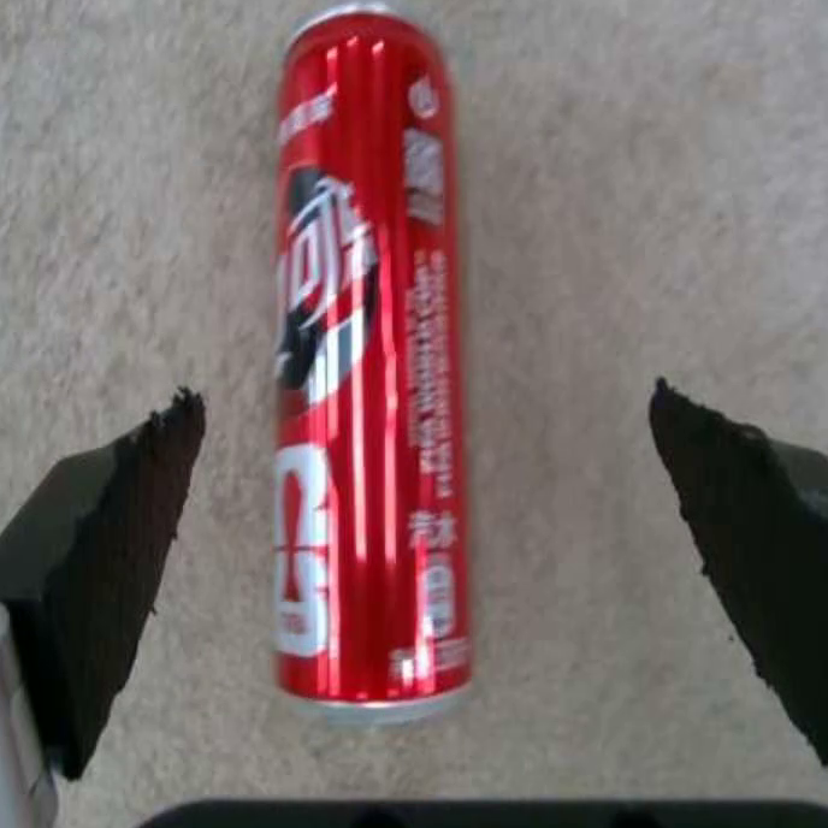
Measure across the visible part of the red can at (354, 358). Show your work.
True span ≈ 5.2 cm
Opposite edges: (276, 358), (461, 358)
Span in pixels = 461 - 276 = 185 px
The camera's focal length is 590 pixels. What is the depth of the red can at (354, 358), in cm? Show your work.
Depth = focal length · true span / span in pixels = 590 · 5.2 / 185 = 16.6 cm
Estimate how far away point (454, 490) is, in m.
0.16
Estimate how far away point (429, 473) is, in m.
0.15
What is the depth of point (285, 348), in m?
0.17
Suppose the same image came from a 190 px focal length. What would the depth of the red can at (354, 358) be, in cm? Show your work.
Depth = focal length · true span / span in pixels = 190 · 5.2 / 185 = 5.3 cm
